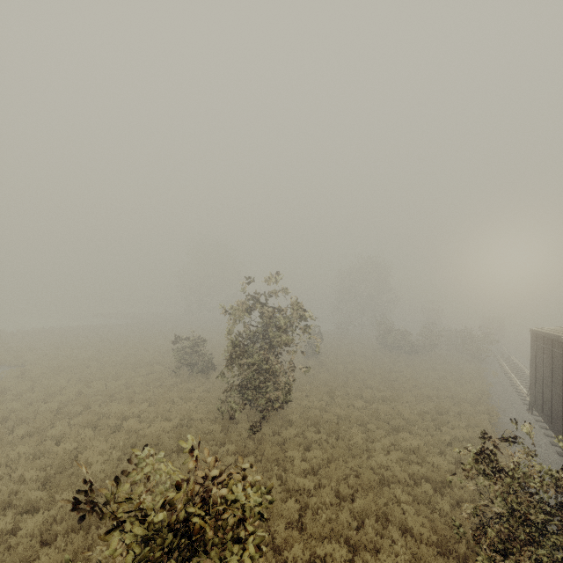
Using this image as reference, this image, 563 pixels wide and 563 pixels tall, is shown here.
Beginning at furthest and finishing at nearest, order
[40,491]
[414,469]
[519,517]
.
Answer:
[414,469] > [40,491] > [519,517]

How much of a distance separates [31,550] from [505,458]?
50.3 feet

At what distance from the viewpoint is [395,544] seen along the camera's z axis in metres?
7.26

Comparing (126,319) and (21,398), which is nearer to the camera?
(21,398)

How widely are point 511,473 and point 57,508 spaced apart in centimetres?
1093

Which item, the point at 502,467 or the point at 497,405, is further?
the point at 497,405

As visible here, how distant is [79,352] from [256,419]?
18.9 meters

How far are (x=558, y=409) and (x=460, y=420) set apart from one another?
593 centimetres

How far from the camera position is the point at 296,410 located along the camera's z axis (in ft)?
46.2

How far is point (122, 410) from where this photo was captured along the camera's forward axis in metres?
13.1

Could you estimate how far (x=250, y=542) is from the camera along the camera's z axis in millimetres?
3826

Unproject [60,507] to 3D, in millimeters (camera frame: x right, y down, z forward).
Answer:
(-5842, 5958, 7434)

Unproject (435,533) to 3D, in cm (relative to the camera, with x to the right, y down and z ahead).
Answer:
(392, 640, 715)

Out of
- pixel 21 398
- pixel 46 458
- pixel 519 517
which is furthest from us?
pixel 21 398

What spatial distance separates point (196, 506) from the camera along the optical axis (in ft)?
14.1

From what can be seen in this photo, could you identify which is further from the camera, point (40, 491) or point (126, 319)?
point (126, 319)

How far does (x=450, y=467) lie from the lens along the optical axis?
10484 millimetres

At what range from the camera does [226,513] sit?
12.3ft

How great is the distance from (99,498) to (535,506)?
10090 mm

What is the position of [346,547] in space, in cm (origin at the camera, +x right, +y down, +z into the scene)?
(153, 630, 666)

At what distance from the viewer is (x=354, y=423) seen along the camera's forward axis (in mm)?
13617
